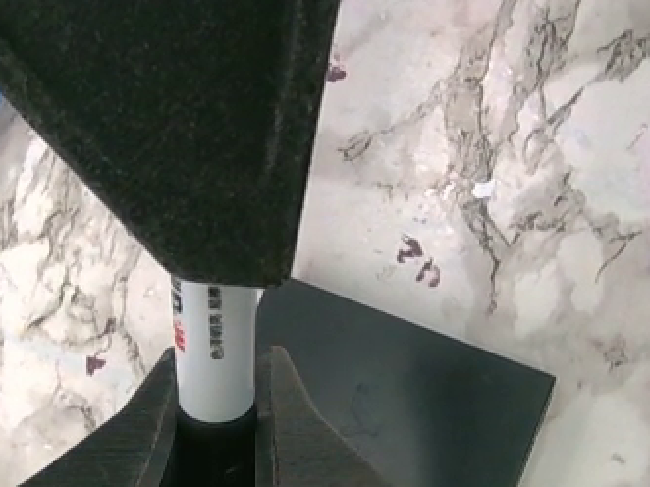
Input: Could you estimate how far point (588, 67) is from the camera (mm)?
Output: The depth is 280 mm.
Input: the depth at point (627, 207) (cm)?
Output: Close to 26.5 cm.
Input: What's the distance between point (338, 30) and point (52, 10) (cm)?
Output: Straight line: 26.0 cm.
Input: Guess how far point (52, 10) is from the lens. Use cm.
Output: Depth: 6.2 cm.
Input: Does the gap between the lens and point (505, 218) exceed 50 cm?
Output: no
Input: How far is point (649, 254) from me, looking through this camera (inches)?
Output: 10.2 in, roughly.
